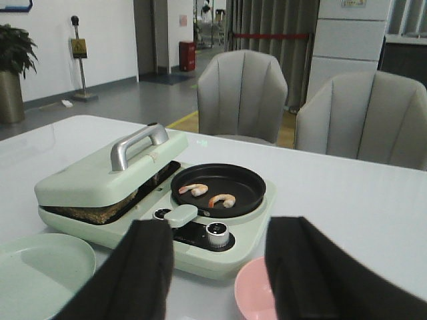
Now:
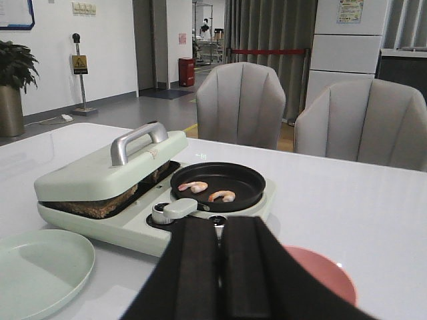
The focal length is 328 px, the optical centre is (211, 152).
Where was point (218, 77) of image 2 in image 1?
[219, 66]
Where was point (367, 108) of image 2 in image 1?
[370, 101]
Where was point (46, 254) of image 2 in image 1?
[47, 258]
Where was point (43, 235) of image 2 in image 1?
[45, 239]
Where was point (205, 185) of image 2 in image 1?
[206, 187]
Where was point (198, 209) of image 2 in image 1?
[198, 215]
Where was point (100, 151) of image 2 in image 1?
[100, 153]
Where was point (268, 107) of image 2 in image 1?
[269, 97]
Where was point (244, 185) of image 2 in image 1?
[245, 188]
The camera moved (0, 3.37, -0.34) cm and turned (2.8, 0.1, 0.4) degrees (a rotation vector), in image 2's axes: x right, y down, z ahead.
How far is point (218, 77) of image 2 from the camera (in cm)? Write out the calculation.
Match in image 1: (219, 66)
Lens distortion: small
Without the rotation = (219, 66) rotated by (-2.8, -0.1, -0.4) degrees = (218, 83)
Shift in y = 83 − 77 = 6 px, too small to triangulate
Estimated depth ≈ 183.2 cm
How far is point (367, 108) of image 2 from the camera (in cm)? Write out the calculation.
Match in image 1: (370, 101)
Lens distortion: small
Without the rotation = (370, 101) rotated by (-2.8, -0.1, -0.4) degrees = (368, 116)
Shift in y = 116 − 108 = 8 px, too small to triangulate
Estimated depth ≈ 127.1 cm
